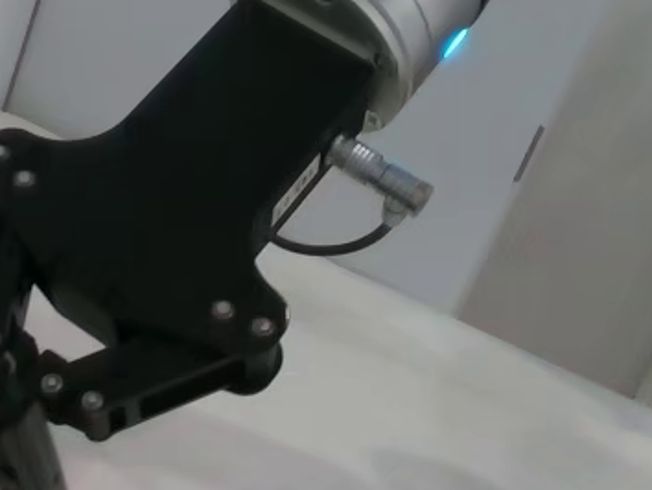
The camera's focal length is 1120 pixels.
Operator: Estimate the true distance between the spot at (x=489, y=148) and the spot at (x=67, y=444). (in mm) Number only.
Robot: 470
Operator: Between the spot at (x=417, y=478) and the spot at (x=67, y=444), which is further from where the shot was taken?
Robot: spot at (x=417, y=478)
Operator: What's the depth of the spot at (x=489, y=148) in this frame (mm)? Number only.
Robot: 816
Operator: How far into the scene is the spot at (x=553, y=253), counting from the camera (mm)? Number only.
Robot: 1827
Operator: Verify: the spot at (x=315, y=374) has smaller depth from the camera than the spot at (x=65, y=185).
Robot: No.
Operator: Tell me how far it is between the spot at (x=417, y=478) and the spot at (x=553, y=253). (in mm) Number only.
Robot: 1336
